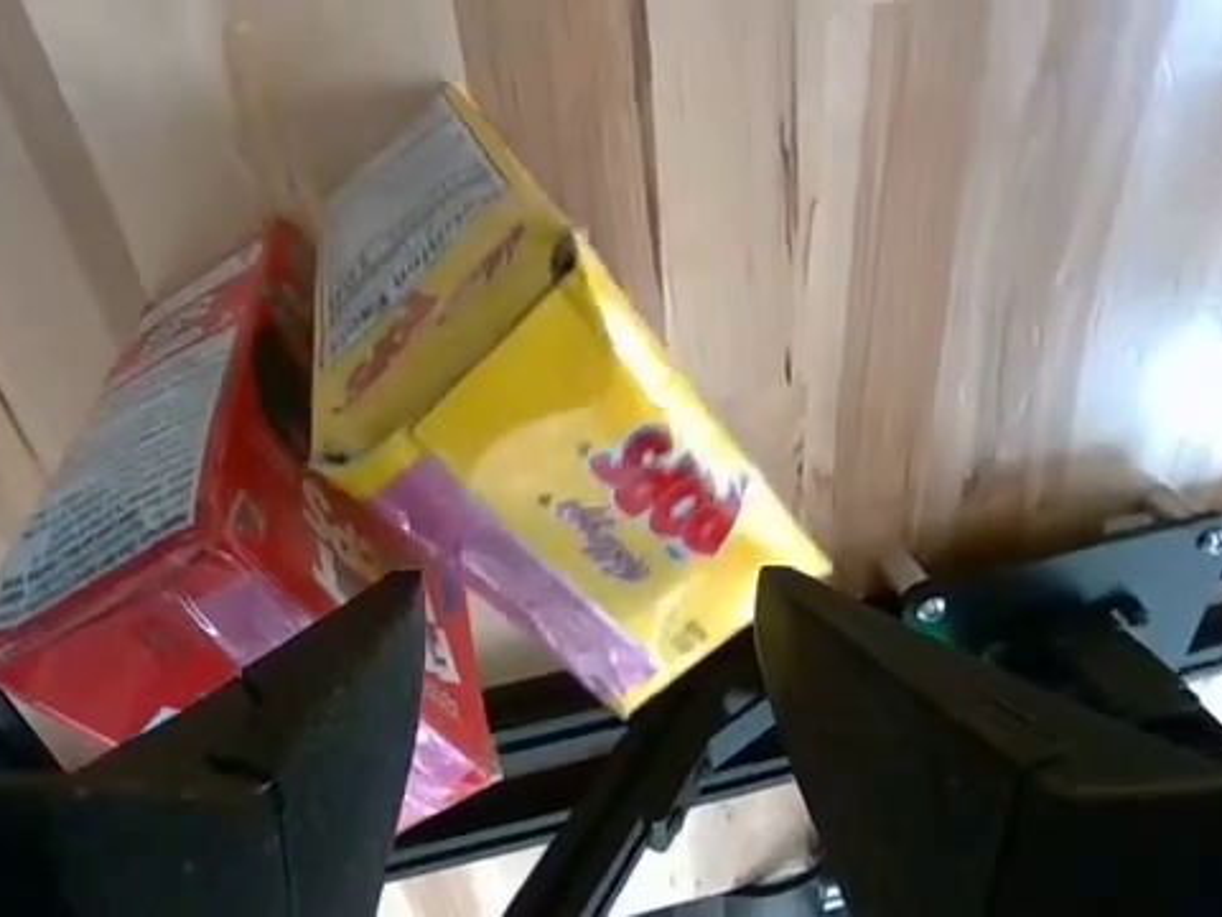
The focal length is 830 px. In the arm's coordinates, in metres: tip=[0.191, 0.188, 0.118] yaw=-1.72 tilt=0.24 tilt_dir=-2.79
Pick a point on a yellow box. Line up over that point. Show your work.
Yellow box: pixel (558, 459)
Spot straight below the gripper: (597, 586)
Offset right in the image ≈ -0.005 m
Offset up in the image ≈ 0.019 m
Image right, in the arm's axes = (cos(yaw), sin(yaw)) = (cos(-1.72), sin(-1.72)) = (-0.149, -0.989)
Image up, in the arm's axes = (-sin(yaw), cos(yaw)) = (0.989, -0.149)
Move = offset right × image right + offset up × image up = -0.005 × (-0.149, -0.989) + 0.019 × (0.989, -0.149) = (0.020, 0.002) m
Target = tip + move = (0.191, 0.188) + (0.020, 0.002) = (0.211, 0.190) m
Length of the move = √(0.020² + 0.002²) = 0.02010 m
Already lined up (within 0.02 m)? 0.02010 ≥ 0.02, so no
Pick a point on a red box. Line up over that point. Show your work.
Red box: pixel (176, 574)
Spot straight below the gripper: (597, 586)
Offset right in the image ≈ -0.054 m
Offset up in the image ≈ 0.005 m
Image right, in the arm's axes = (cos(yaw), sin(yaw)) = (cos(-1.72), sin(-1.72)) = (-0.149, -0.989)
Image up, in the arm's axes = (-sin(yaw), cos(yaw)) = (0.989, -0.149)
Move = offset right × image right + offset up × image up = -0.054 × (-0.149, -0.989) + 0.005 × (0.989, -0.149) = (0.013, 0.053) m
Target = tip + move = (0.191, 0.188) + (0.013, 0.053) = (0.204, 0.241) m
Length of the move = √(0.013² + 0.053²) = 0.055 m
Already lined up (within 0.02 m)? 0.055 ≥ 0.02, so no
